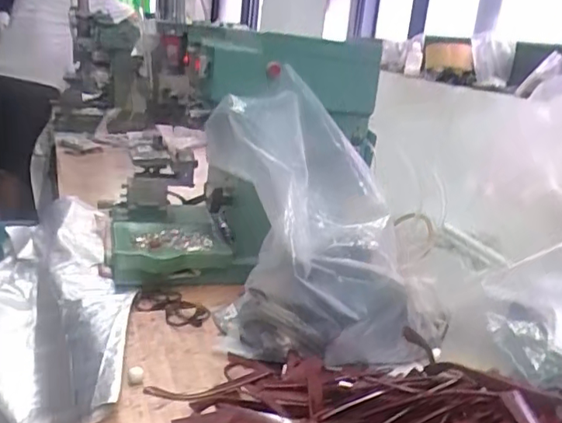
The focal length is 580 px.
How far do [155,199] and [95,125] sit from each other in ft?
2.491

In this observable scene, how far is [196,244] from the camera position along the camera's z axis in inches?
43.53

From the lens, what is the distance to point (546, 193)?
3.386 ft

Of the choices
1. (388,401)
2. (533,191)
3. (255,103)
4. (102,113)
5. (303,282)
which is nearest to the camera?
(388,401)

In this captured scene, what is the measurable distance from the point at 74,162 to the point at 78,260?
0.888m

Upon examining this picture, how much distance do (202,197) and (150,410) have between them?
794 mm

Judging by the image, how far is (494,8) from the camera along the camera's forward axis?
1.574 meters

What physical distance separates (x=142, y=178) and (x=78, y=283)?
0.294m

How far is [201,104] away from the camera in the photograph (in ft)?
3.886

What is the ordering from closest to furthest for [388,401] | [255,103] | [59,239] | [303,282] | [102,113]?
[388,401] < [303,282] < [255,103] < [59,239] < [102,113]

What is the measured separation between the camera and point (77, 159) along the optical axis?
1906 mm

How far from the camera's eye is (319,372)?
2.472 feet

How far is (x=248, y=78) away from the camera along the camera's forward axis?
1.076 meters

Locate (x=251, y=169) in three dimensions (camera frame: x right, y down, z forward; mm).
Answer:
(-45, -64, 901)

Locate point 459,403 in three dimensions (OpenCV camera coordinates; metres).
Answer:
(0.172, 0.185, 0.562)

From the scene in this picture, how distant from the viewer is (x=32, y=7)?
1.805 meters

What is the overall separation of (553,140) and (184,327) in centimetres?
69.3

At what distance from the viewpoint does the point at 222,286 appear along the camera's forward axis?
1.098 metres

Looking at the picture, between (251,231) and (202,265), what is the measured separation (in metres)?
0.111

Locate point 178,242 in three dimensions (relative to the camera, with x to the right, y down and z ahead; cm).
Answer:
(-19.1, 5.7, 109.4)

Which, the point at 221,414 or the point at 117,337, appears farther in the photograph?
the point at 117,337

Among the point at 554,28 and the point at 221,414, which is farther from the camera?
the point at 554,28

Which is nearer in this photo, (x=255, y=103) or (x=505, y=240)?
(x=255, y=103)
